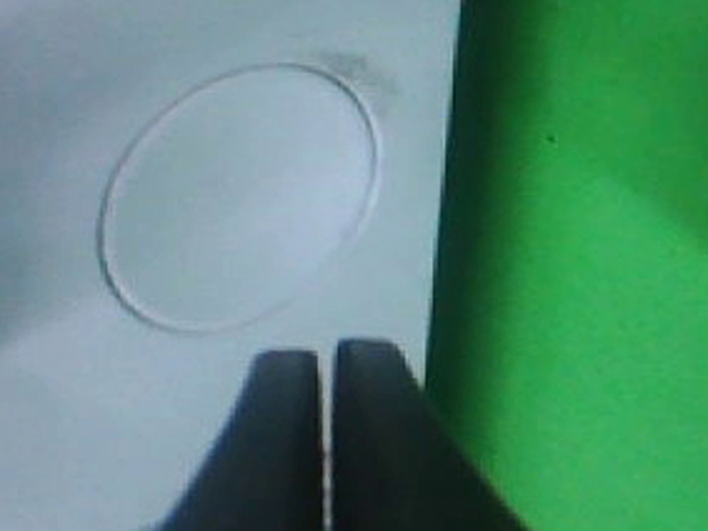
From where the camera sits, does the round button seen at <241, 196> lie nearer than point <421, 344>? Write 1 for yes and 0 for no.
1
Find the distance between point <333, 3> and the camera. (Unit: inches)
That's 5.1 inches.
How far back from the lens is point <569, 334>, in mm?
Roughly 169 millimetres from the viewpoint.
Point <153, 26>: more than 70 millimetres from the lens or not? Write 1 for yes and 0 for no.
1
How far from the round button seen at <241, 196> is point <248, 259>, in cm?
Straight line: 0.9 centimetres.
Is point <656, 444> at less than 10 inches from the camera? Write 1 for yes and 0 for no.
1
